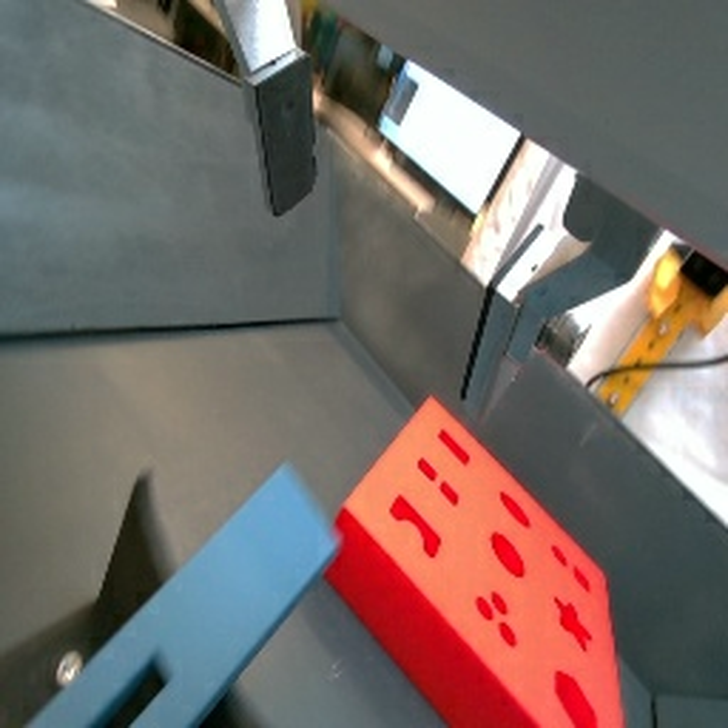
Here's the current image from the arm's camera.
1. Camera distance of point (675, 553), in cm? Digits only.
45.8
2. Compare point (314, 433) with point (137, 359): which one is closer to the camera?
point (137, 359)
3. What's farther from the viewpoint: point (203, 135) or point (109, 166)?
point (203, 135)
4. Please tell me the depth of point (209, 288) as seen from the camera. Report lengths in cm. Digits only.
44.3
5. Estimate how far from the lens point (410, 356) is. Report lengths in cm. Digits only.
59.2
